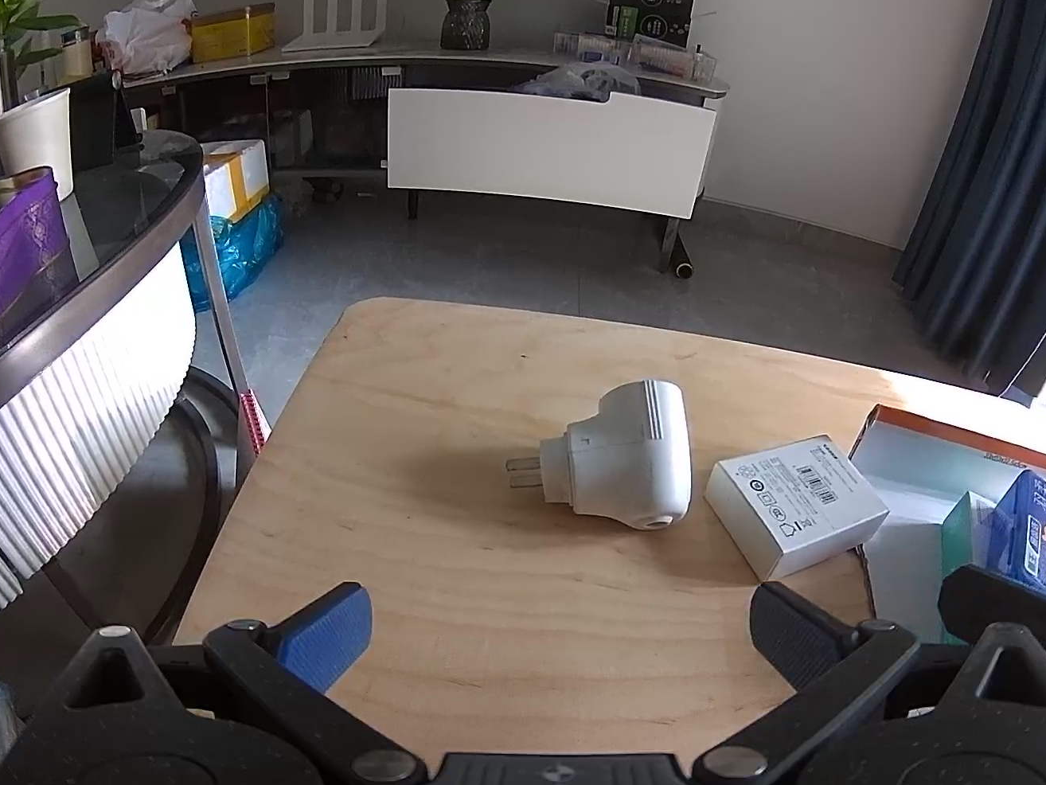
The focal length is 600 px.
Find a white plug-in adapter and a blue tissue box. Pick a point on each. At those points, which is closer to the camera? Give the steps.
White plug-in adapter: at (620, 463), depth ≈ 24.0 cm
Blue tissue box: at (1040, 528), depth ≈ 20.9 cm
Comparison: 20.9 < 24.0
Closer: blue tissue box
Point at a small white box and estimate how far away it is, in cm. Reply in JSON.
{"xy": [797, 503], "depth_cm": 25.6}
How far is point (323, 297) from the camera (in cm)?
104.8
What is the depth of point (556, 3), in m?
1.09
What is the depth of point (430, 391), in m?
0.32
